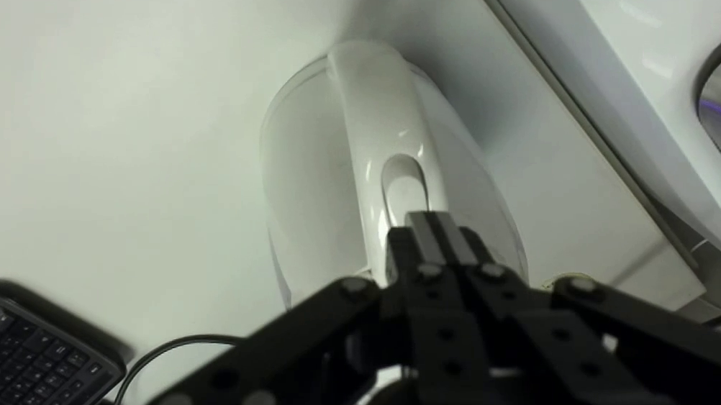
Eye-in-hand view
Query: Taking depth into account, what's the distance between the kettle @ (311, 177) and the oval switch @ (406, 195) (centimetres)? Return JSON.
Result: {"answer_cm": 10}
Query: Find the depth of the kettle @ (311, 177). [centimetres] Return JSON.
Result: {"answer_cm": 29}
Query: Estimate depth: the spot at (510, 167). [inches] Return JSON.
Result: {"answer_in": 18}
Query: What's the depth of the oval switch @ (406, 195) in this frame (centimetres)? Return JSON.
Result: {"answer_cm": 20}
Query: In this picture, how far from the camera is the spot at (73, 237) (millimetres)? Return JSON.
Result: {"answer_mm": 452}
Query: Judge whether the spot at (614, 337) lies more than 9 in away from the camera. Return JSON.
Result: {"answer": false}
